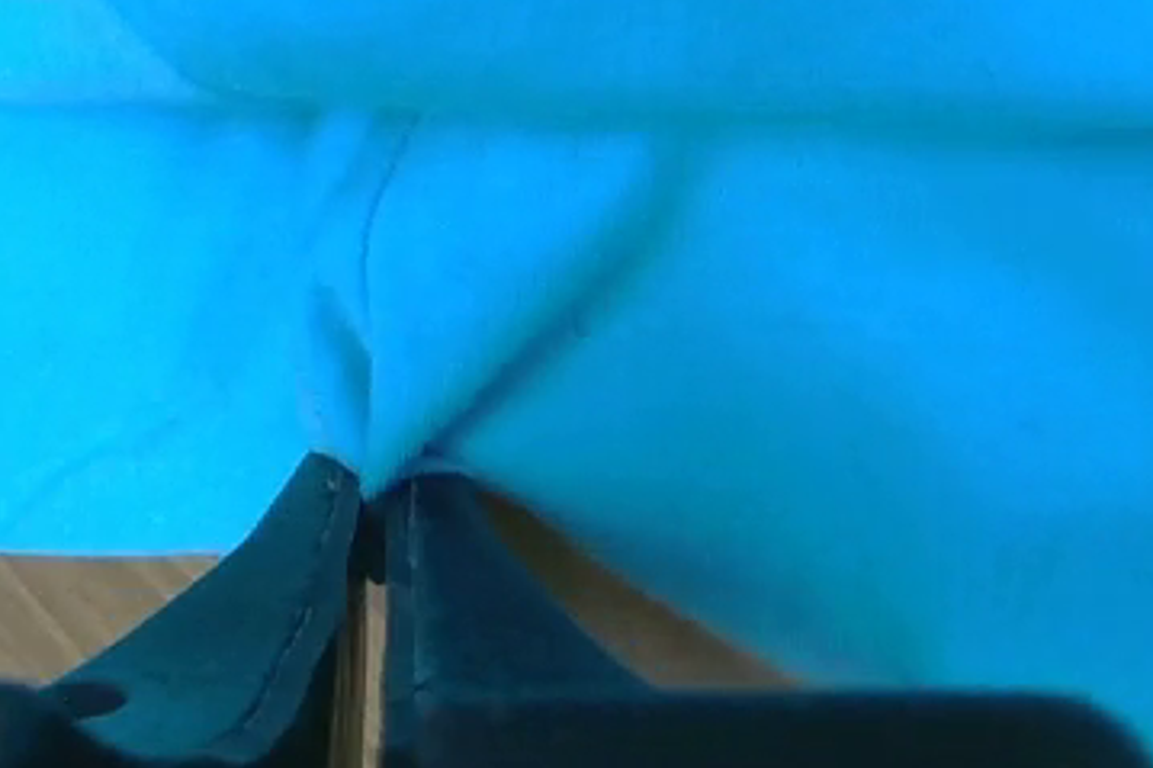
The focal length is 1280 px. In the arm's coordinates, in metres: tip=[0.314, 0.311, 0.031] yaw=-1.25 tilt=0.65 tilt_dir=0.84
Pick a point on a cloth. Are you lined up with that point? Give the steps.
Cloth: pixel (740, 36)
Spot straight below the gripper: (385, 459)
Error right in the picture ≈ 0.040 m
Error up in the picture ≈ 0.052 m
Picture right, in the arm's axes = (cos(yaw), sin(yaw)) = (cos(-1.25), sin(-1.25)) = (0.315, -0.949)
Picture up, in the arm's axes = (-sin(yaw), cos(yaw)) = (0.949, 0.315)
Move = error right · picture right + error up · picture up = 0.040 · (0.315, -0.949) + 0.052 · (0.949, 0.315) = (0.062, -0.022) m
Target = tip + move = (0.314, 0.311) + (0.062, -0.022) = (0.376, 0.289) m
Length of the move = √(0.062² + (-0.022)²) = 0.066 m
Lined up (within 0.02 m)? 0.066 ≥ 0.02, so no
